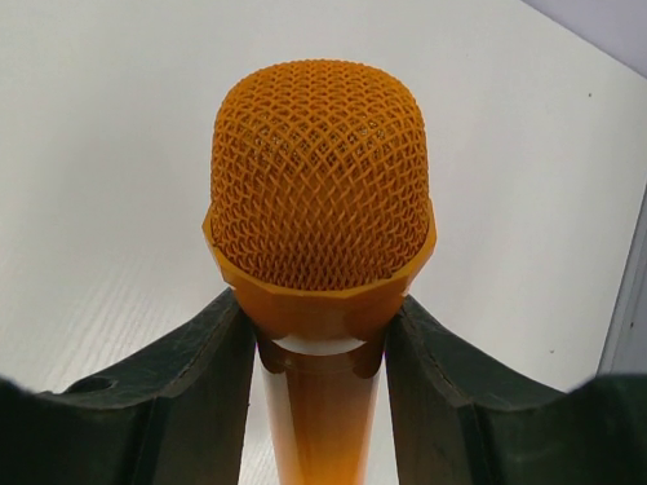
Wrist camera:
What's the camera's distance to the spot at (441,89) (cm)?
About 42.1 centimetres.
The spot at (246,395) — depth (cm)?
About 12.6 centimetres.
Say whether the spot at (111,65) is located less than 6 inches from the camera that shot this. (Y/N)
N.
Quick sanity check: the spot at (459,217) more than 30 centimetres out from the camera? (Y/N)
Y.
